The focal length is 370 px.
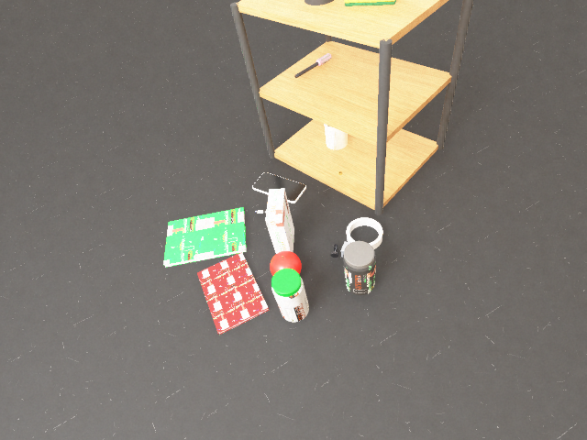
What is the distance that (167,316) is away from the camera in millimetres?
910

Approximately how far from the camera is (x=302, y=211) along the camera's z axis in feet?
3.479

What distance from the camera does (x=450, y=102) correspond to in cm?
100.7

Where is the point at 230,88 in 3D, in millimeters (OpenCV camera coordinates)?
(-259, -542, 1540)

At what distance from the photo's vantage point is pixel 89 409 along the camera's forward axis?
79.7 centimetres

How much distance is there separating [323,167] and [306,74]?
10.58 inches

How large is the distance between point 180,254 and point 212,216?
0.470ft

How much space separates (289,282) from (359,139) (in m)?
0.617

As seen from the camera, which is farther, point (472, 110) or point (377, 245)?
point (472, 110)

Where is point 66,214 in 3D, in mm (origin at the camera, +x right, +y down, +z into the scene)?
(-729, -19, 1201)

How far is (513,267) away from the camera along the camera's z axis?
0.859 metres

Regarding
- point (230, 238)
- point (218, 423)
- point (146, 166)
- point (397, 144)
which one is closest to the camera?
point (218, 423)

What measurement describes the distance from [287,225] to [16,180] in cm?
110.1

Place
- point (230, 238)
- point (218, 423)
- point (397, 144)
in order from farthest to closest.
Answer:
point (397, 144) → point (230, 238) → point (218, 423)

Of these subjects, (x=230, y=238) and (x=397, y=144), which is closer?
(x=230, y=238)

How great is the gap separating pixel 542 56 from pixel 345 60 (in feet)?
2.683

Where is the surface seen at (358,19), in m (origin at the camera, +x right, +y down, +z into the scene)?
(0.126, -0.390, 0.728)

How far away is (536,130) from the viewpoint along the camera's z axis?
112.6 cm

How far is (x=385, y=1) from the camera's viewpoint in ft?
2.445

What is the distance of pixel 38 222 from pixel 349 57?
43.08 inches

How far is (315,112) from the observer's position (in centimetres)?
94.1

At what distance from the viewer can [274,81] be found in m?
1.063

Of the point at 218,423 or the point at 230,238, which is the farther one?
the point at 230,238
